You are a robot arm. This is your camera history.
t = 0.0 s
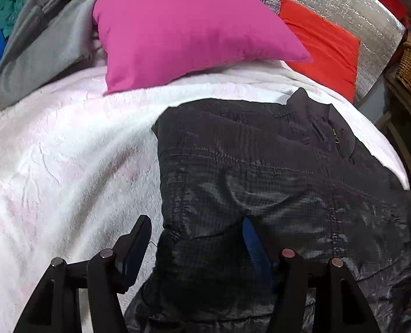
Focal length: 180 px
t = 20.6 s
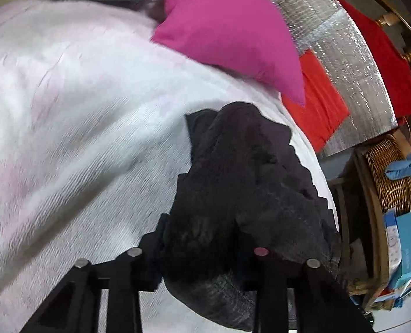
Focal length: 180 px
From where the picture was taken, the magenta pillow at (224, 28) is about 244 millimetres away.
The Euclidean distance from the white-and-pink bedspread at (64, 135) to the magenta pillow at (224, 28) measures 296 millimetres.
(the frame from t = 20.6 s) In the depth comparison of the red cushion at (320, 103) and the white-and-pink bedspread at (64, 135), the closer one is the white-and-pink bedspread.
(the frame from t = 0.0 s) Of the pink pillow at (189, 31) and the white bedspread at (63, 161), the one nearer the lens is the white bedspread.
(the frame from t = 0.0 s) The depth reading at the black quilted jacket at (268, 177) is 139 millimetres.
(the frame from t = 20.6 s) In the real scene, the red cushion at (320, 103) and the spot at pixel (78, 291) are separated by 940 millimetres, point to point.
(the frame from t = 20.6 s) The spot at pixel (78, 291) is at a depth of 43 millimetres.
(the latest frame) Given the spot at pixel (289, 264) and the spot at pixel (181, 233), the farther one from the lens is the spot at pixel (181, 233).
